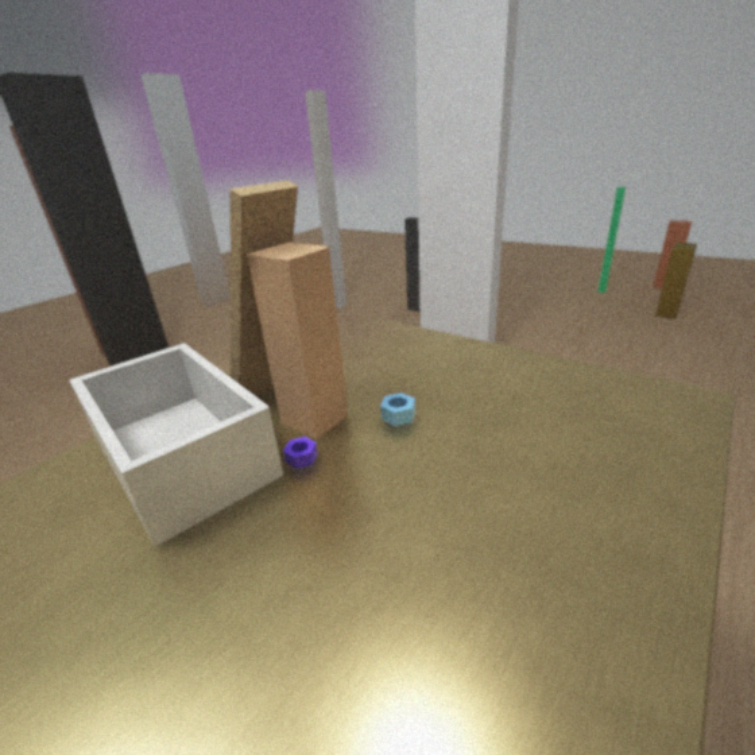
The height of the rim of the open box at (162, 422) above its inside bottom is 6.4 centimeters.
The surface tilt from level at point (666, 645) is 0 deg.
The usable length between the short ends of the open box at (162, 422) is 17.2 centimeters.
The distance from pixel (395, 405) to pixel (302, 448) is 11.0 centimeters.
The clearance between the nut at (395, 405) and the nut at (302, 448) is 8.0 centimeters.
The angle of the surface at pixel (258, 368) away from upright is 20 deg.
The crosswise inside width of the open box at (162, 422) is 9.4 centimeters.
